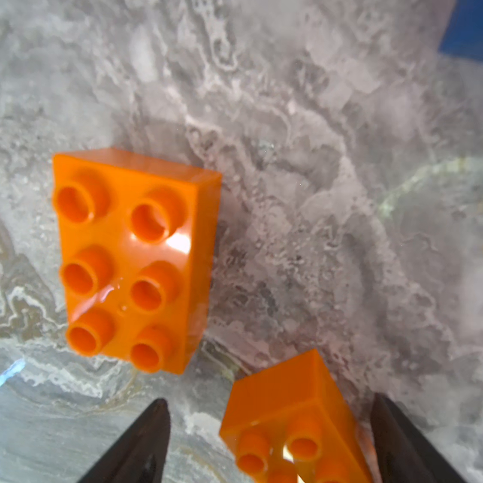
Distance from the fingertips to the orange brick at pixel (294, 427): 2 centimeters.
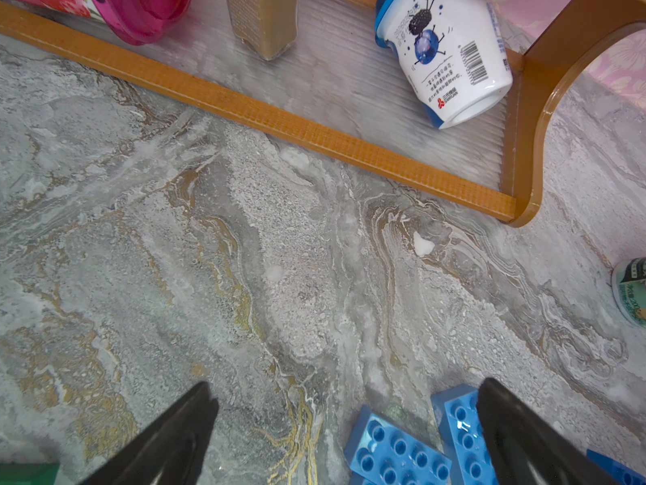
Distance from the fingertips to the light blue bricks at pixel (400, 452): 11 centimeters.
